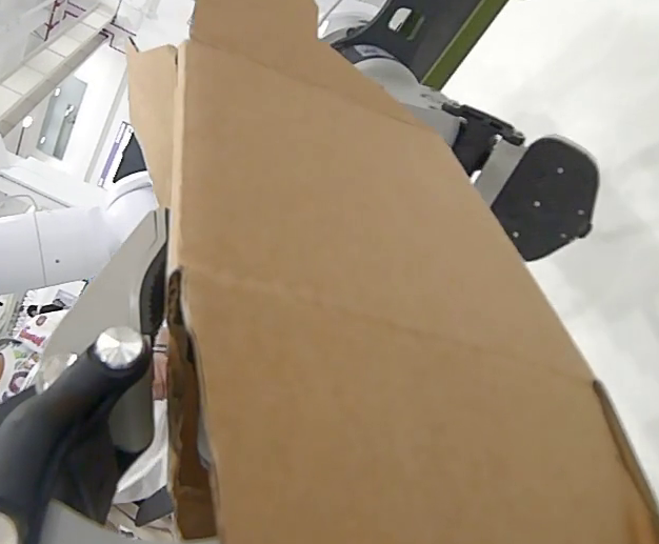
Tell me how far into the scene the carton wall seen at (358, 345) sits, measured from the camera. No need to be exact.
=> 3 in
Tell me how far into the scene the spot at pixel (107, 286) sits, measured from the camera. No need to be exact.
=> 4 in
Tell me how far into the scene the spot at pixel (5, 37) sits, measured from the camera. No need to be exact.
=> 210 in
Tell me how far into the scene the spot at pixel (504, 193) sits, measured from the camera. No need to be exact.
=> 10 in
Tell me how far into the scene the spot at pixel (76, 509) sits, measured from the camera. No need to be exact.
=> 3 in
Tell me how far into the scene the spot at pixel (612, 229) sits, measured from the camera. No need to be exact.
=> 14 in
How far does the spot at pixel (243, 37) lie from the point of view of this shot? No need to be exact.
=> 4 in
